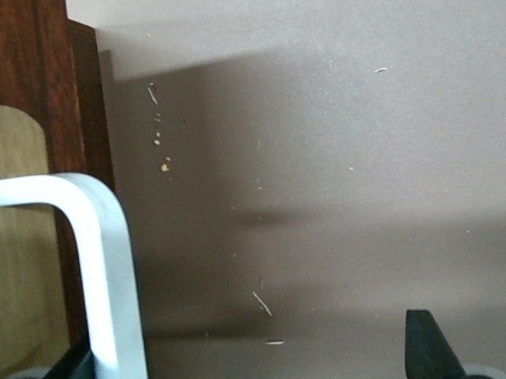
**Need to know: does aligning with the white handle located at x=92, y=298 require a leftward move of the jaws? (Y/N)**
Y.

